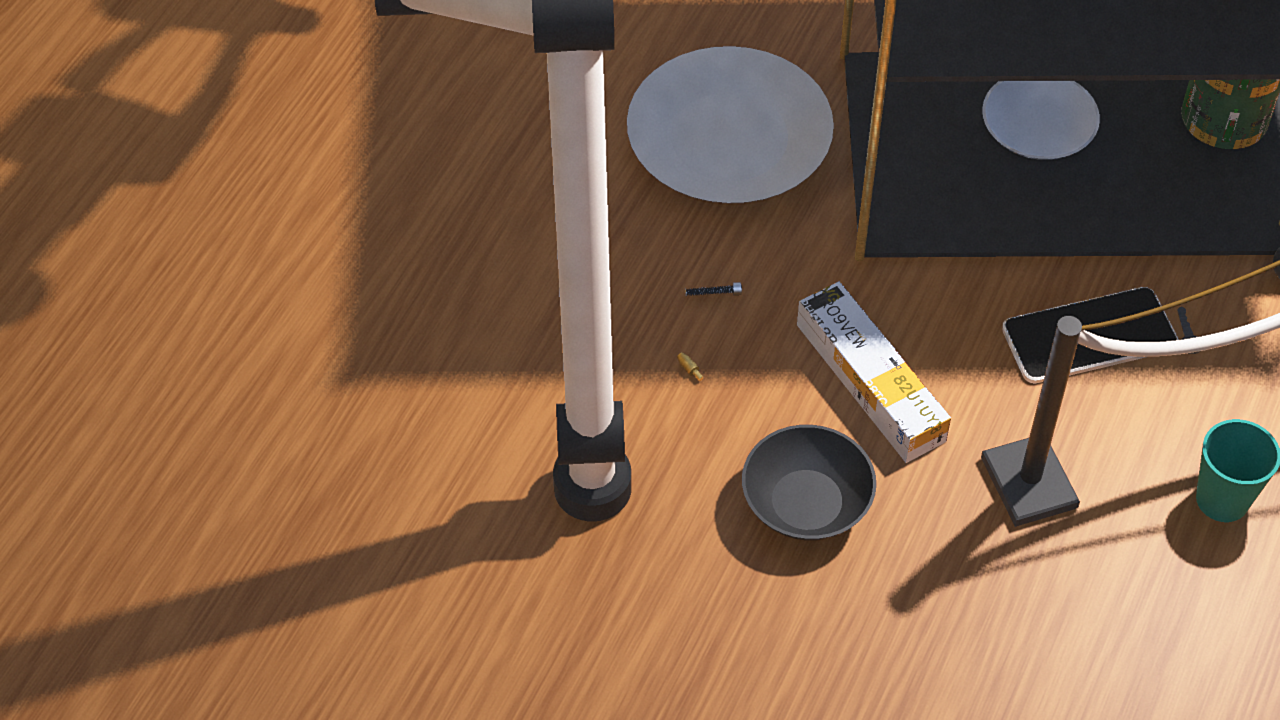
What's the z-distance of the plate @ (x=730, y=124) from the camera? No need to be exact. ~2.2 meters
Please give distance of the phone @ (x=1041, y=326) from the plate @ (x=730, y=124). No need to be exact. ~0.4 meters
the camera and the phone @ (x=1041, y=326) less than 0.9 meters apart? (Y/N) N
I need the actual distance from the spot at pixel (x=671, y=683) to the bowl @ (x=809, y=482), not the on-screen one. No need to be exact. ~0.2 meters
Depth reading at the bowl @ (x=809, y=482)? No need to be exact. ~2.0 meters
